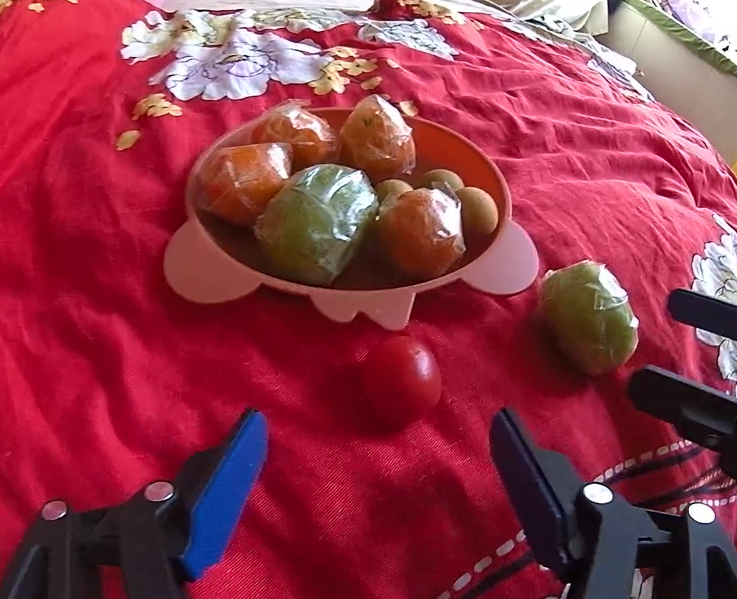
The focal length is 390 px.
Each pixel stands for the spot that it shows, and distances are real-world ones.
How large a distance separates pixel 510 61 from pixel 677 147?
204 mm

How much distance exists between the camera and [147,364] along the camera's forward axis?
4.94 inches

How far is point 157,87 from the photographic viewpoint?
227 millimetres

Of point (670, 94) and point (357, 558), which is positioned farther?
point (670, 94)

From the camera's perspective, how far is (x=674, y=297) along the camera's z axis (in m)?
0.153

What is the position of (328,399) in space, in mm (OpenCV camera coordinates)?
(-14, 34, 131)

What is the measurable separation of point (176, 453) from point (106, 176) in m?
0.153

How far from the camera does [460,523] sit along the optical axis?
0.111m

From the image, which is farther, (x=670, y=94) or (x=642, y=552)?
(x=670, y=94)

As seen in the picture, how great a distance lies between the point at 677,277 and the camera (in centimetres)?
18.0

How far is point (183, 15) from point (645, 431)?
56.1 cm

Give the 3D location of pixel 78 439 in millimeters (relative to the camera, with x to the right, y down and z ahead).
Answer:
(-100, 46, 100)

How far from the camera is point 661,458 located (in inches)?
5.00

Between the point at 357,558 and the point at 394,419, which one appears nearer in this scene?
the point at 357,558

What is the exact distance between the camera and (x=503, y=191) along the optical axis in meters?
0.183

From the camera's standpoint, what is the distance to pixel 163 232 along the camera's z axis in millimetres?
154

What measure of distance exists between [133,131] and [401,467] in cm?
23.6

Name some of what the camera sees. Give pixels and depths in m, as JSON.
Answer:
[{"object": "red flowered blanket", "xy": [61, 295], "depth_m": 0.137}, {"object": "red tomato", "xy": [401, 380], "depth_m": 0.124}, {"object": "pink bowl", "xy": [225, 276], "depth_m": 0.139}, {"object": "wrapped green fruit", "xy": [589, 318], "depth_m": 0.135}]
